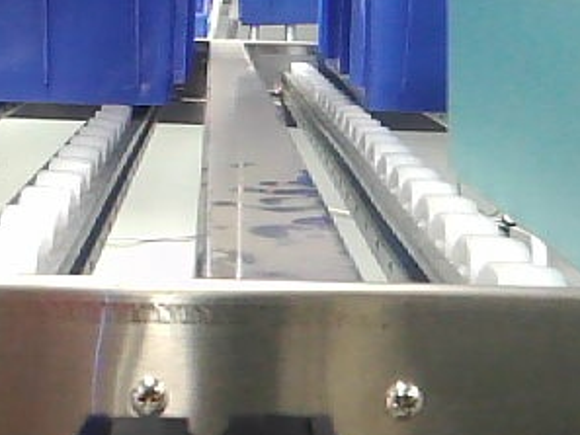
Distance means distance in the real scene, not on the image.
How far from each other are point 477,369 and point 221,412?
0.058 m

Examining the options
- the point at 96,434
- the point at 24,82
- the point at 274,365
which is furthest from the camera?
the point at 24,82

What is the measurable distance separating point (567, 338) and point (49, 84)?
1.767 feet

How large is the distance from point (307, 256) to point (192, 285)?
10.4 cm

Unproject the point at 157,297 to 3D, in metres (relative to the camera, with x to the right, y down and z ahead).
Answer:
(-0.030, 0.018, 0.215)

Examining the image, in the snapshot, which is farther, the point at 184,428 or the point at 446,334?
the point at 446,334

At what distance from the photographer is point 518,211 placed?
40.4cm

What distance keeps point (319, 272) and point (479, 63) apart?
0.195 m

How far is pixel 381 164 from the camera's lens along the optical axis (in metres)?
0.542

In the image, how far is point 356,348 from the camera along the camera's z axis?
22.2cm

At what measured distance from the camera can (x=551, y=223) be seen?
1.203ft

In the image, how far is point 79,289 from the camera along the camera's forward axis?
213 millimetres

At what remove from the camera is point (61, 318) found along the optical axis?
8.40 inches

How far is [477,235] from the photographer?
40.3cm

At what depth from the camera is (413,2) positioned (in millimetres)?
687

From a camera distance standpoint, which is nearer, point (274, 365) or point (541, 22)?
point (274, 365)

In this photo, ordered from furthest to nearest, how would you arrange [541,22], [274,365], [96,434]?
[541,22] > [274,365] > [96,434]

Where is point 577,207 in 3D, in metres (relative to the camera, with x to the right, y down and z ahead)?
(0.097, -0.003, 0.345)

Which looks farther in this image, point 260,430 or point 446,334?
point 446,334

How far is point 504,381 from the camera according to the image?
22.5cm

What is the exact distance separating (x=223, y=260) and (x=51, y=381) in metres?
0.109

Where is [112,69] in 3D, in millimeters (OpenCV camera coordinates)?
(-129, -108, 692)
